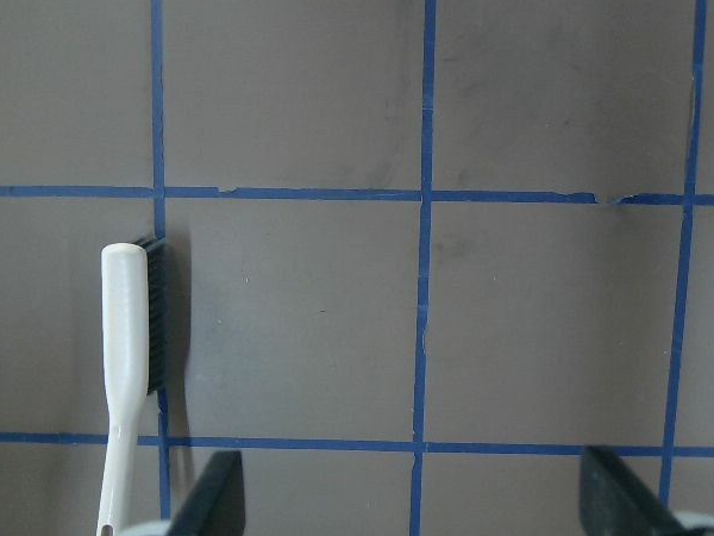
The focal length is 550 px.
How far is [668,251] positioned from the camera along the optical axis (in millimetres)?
494

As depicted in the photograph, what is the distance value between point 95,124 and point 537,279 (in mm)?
427

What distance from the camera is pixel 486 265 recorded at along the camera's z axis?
50.3 cm

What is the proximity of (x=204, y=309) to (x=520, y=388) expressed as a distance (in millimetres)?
307

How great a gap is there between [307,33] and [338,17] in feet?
0.10

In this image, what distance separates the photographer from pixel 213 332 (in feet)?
1.72

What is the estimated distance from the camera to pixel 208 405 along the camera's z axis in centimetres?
53.3

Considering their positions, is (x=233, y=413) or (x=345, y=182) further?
(x=233, y=413)

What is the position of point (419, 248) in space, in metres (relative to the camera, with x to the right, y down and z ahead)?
(0.058, -0.018, 0.504)

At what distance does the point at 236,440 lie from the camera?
53.6cm

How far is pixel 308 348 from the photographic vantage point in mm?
522

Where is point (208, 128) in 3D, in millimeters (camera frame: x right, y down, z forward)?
(-134, -127, 498)

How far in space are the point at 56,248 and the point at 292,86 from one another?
26.6 cm

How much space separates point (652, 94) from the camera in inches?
18.78

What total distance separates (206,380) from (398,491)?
8.38 inches

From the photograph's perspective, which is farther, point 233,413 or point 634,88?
point 233,413

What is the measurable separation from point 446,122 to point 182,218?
0.26 meters

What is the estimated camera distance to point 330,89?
1.606 feet

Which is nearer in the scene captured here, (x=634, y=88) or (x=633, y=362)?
(x=634, y=88)

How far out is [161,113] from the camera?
1.635ft

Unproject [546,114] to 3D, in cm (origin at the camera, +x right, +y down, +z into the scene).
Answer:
(16.9, -13.7, 48.4)
